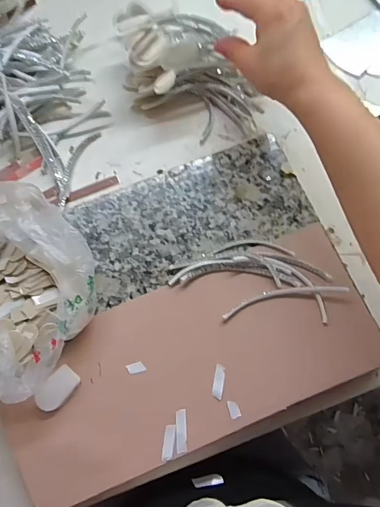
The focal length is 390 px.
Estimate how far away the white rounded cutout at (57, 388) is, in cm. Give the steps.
Edge pixels: (38, 409), (75, 372)
Actual size ~ 5.0 cm
Size in the image = sqrt((75 - 38)**2 + (409 - 372)**2) = 52 px
Distance = focal length * actual size / size in the image = 390 * 5.0 / 52 = 37.5 cm
